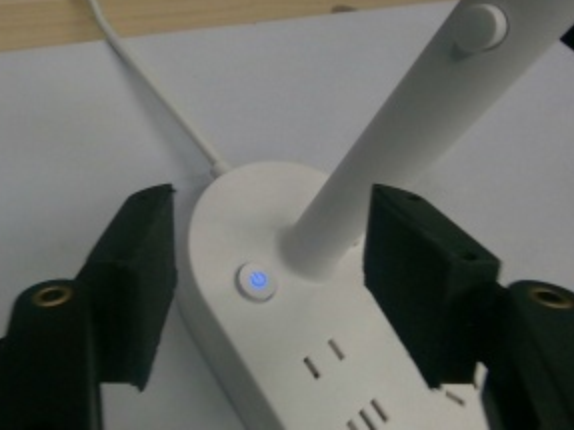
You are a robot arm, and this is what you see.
1. Say the depth of the round button at 257,283. [centimeters] Round it. Answer in a sentence.
Its depth is about 16 cm.
